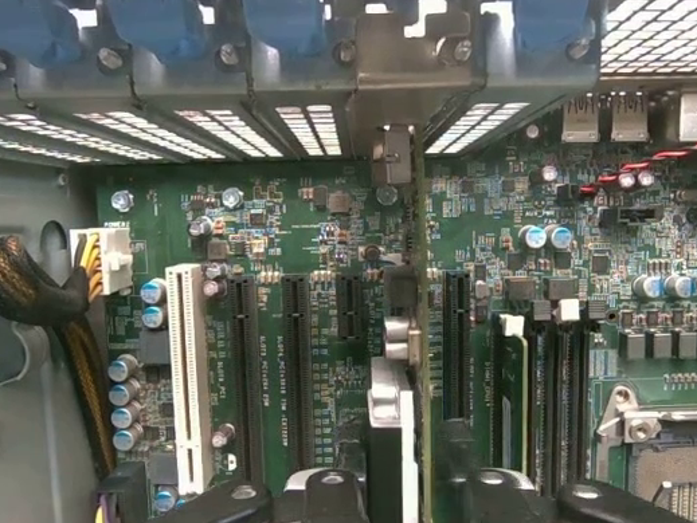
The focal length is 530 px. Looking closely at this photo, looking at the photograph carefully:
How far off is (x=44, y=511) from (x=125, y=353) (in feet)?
0.192

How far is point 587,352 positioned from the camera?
0.201 metres

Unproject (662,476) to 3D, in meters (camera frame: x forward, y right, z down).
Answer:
(0.206, 0.127, 0.087)

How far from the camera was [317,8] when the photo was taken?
0.083 meters

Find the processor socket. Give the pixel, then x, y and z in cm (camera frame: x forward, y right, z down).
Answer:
[696, 455], at (20.5, 14.1, 7.9)

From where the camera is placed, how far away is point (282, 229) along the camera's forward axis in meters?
0.204

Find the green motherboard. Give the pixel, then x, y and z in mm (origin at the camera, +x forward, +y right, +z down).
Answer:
[308, 339], at (206, -15, 30)

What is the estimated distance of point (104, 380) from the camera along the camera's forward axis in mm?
203

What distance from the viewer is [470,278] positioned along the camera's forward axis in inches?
8.02

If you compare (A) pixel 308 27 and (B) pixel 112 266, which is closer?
(A) pixel 308 27

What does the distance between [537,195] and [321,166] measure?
0.274ft

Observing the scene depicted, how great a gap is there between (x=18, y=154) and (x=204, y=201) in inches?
2.45

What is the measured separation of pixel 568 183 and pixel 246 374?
14.5cm

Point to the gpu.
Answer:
[398,412]

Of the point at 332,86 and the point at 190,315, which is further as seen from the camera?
the point at 190,315

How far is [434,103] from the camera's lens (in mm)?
105

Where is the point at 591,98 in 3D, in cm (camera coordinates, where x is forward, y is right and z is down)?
(18.2, 8.6, -5.8)

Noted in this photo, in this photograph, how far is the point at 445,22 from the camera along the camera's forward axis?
0.294 ft

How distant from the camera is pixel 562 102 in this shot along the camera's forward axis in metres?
0.108

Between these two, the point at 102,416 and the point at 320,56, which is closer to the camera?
the point at 320,56
